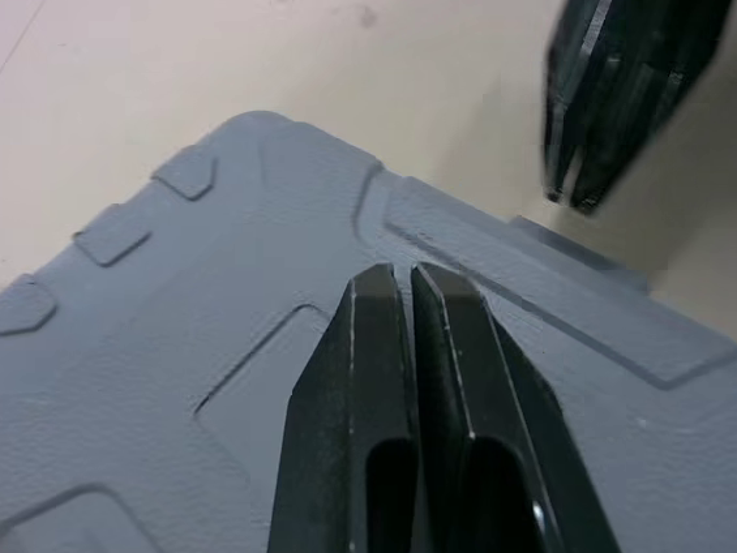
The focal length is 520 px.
What's the camera depth reading for the lid at (155, 368)? In centimeters, please. No need to be exact. -> 10 centimeters
When you look at this photo, can you tell me which of the two, the spot at (412, 228) or the spot at (596, 377), is positioned farther away from the camera that took it? -> The spot at (412, 228)
What's the camera's distance to the spot at (564, 17)? In centimeters, please. No need to be exact. -> 11 centimeters
Tell me the distance from the viewpoint to the spot at (579, 292). In centimeters, please. No need to be exact. -> 10 centimeters
The spot at (204, 198) is how far from the camera? In centimeters, please. No need to be exact. -> 12 centimeters
what is distance of the spot at (197, 236) to the camera
In centimeters, please. No need to be exact. -> 12 centimeters
Report the point-to-point distance between the spot at (412, 228) and the lid at (155, 368). In centimeters, please. No need to be exact. -> 6 centimeters
